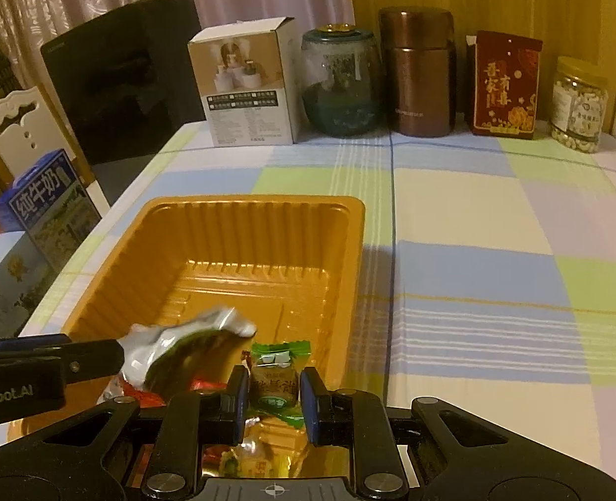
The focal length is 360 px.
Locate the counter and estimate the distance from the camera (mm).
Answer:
(474,217), 381 mm

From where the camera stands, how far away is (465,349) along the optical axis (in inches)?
10.36

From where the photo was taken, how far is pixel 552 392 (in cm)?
22.1

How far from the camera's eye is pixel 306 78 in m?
0.514

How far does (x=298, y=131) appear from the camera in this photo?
559 millimetres

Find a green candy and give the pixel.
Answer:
[278,380]

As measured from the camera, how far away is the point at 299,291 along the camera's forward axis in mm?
330

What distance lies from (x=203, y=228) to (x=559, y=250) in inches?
14.55

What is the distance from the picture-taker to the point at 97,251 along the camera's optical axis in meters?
0.413

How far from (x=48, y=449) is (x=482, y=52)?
580mm

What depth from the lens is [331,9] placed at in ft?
3.925

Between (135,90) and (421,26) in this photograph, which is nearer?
(421,26)

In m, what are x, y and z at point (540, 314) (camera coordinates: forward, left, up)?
(0.275, -0.205, -0.050)

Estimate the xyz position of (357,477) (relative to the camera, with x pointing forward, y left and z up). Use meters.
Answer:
(0.057, -0.010, -0.040)

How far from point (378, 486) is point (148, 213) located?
34.0 cm

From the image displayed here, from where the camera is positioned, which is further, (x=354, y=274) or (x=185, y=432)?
(x=354, y=274)

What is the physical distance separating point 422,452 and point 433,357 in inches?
8.05

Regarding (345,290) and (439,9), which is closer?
(345,290)

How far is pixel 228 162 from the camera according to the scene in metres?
0.533
